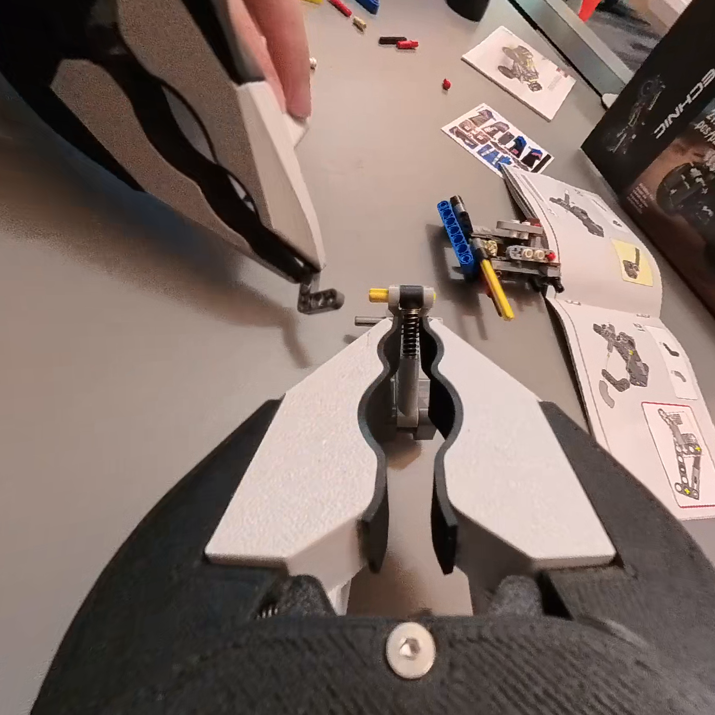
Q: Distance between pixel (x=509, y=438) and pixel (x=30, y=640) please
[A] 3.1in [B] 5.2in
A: B
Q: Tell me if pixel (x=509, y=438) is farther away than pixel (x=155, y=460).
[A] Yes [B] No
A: B
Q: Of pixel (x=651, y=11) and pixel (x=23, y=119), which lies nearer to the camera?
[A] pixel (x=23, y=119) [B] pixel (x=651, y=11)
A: A
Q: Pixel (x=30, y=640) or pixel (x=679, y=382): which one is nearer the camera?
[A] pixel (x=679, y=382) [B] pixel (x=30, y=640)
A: B
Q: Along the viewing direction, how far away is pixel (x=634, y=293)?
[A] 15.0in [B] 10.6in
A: B
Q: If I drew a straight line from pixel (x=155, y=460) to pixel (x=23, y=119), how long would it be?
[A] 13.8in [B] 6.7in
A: B
